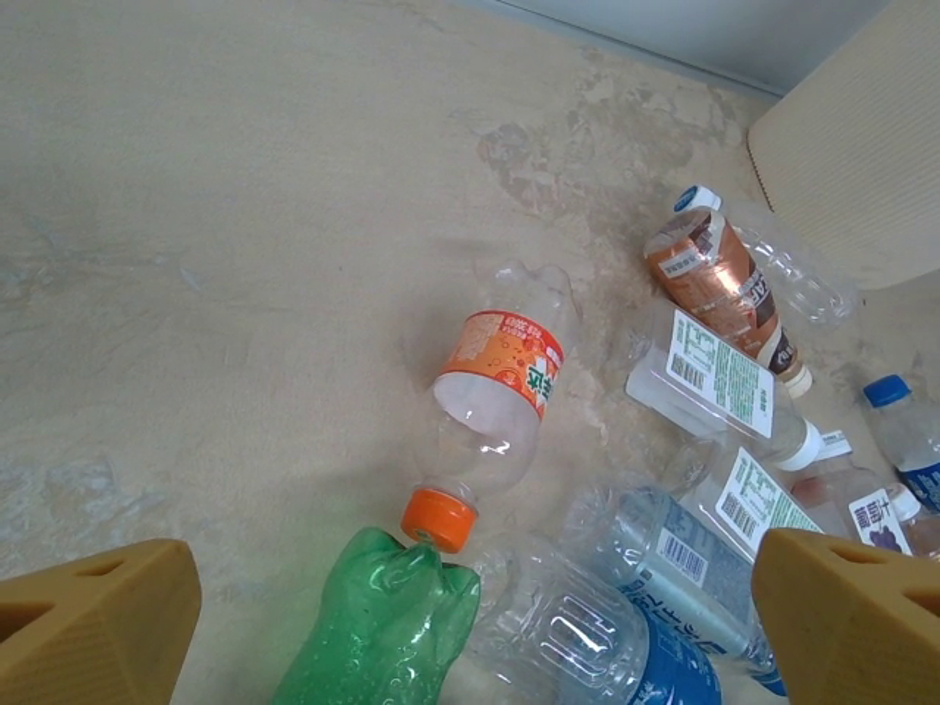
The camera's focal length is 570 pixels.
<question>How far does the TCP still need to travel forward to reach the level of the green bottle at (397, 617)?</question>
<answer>About 7.8cm, forward only.</answer>
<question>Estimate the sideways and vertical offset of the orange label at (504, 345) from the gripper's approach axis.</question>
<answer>It's 1.8cm right and 5.0cm down.</answer>
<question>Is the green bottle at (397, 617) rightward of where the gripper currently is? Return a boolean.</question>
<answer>False</answer>
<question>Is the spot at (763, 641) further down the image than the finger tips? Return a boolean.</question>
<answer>True.</answer>
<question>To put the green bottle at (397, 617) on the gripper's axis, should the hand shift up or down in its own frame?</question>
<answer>It's down.</answer>
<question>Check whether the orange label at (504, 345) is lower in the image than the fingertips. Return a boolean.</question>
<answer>False.</answer>
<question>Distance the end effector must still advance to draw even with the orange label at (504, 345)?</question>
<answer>I'd say 18.3cm.</answer>
